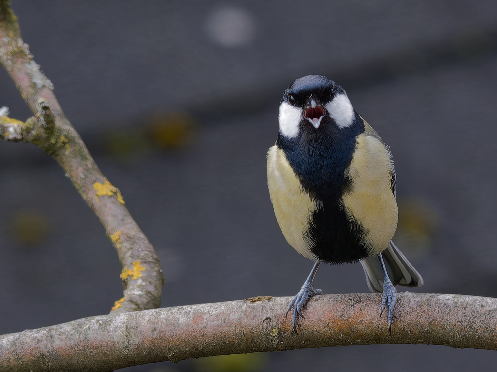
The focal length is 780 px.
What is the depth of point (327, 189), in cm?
31.6
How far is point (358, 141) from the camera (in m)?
0.322
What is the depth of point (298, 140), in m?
0.322
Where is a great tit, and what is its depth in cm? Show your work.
Position in the image: (335, 190)
Edges: (299, 79), (390, 332)
Apparent size = √((390 - 299)² + (332 - 79)²) = 269 px
Physical size ≈ 11.2 cm
Distance = focal length · physical size / apparent size = 780 · 11.2 / 269 = 32.5 cm
